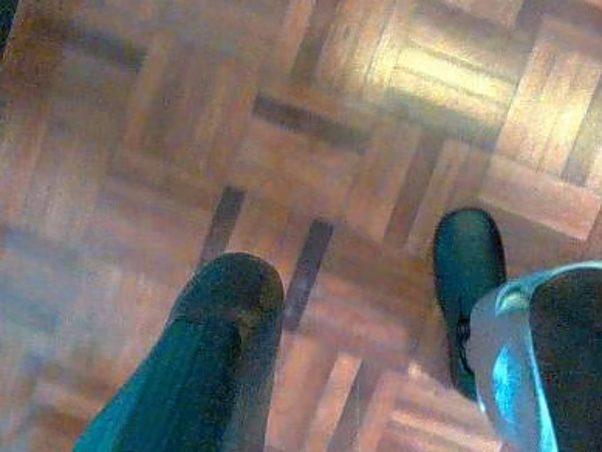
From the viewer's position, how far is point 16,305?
70.7 cm

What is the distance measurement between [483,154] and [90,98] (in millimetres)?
416

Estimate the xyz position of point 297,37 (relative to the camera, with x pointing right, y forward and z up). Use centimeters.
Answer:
(-0.2, 64.8, 18.9)

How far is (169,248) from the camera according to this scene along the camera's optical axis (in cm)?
67.8

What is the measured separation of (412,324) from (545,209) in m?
0.180

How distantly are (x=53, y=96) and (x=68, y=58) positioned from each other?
1.75 inches

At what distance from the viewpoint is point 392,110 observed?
2.081ft

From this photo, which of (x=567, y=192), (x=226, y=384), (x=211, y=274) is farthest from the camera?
(x=567, y=192)

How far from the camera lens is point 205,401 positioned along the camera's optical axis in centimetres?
6.2

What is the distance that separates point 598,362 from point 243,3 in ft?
2.086

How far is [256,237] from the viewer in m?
0.673

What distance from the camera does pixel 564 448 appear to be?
8.7 cm

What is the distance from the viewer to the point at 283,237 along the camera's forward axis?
0.669 meters

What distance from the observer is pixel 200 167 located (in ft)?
2.192

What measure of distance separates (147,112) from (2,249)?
219 millimetres

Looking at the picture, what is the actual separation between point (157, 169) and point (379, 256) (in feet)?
0.820

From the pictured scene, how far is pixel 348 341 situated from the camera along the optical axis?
2.164 feet

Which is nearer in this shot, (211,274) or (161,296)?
(211,274)

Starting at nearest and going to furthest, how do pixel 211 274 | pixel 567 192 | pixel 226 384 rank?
pixel 226 384
pixel 211 274
pixel 567 192

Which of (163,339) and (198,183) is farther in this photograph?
(198,183)

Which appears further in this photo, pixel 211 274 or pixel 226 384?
pixel 211 274

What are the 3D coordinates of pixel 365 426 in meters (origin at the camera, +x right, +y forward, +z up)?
(0.070, 0.661, -0.217)

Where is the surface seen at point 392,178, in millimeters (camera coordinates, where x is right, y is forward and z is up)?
(95, 649, 48)
